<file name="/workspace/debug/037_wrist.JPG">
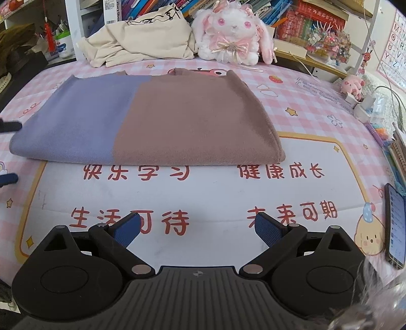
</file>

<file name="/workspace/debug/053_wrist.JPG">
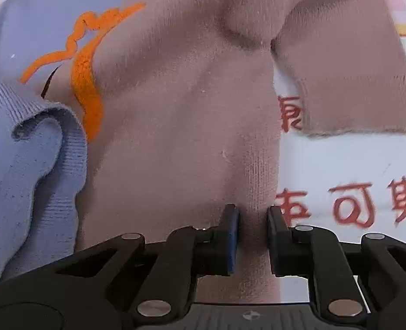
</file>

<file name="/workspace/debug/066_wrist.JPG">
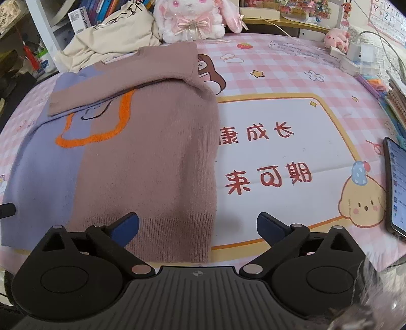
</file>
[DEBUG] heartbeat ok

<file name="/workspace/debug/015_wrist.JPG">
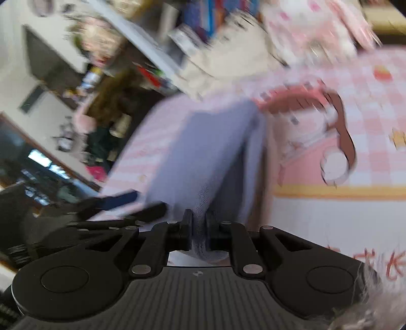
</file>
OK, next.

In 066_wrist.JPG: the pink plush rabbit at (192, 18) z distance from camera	13 inches
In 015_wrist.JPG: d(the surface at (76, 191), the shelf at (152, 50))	148 inches
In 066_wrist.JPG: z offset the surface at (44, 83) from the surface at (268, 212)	11 inches
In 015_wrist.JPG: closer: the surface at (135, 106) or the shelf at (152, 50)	The shelf at (152, 50)
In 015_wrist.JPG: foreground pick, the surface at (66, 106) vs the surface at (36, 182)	The surface at (66, 106)
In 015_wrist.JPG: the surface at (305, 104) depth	10 inches
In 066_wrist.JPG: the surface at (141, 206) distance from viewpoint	7 inches
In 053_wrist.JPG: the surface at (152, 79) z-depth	8 inches
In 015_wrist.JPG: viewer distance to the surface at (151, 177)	16 inches
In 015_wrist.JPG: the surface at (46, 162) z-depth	106 inches
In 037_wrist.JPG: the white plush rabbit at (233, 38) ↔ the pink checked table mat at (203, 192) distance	15 inches
